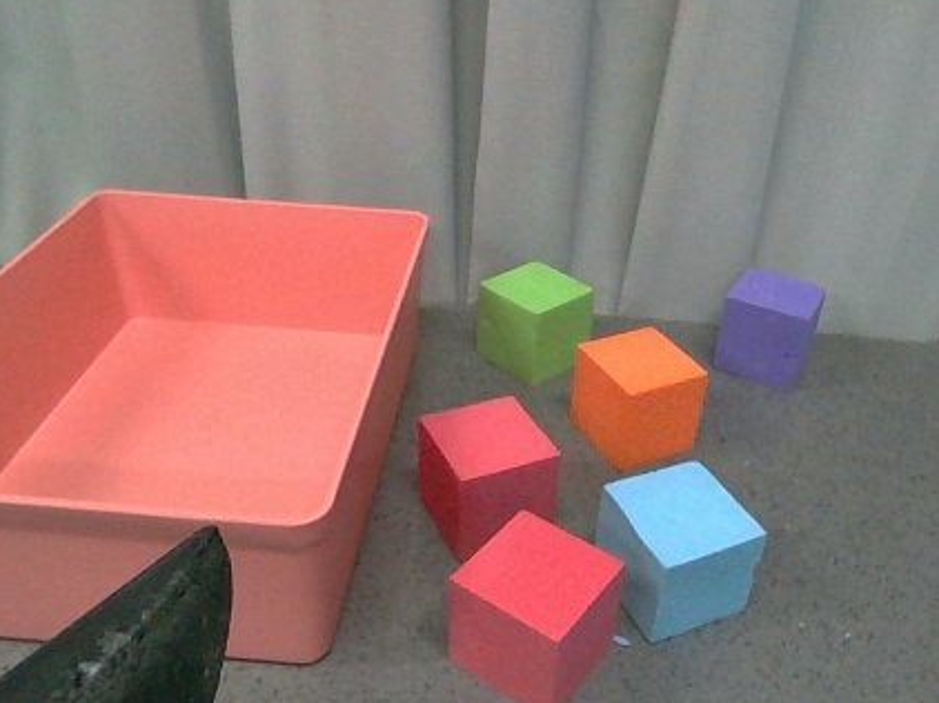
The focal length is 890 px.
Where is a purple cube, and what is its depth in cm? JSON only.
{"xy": [773, 310], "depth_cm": 63.2}
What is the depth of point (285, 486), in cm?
53.3
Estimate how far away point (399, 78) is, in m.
0.641
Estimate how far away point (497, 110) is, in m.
0.633
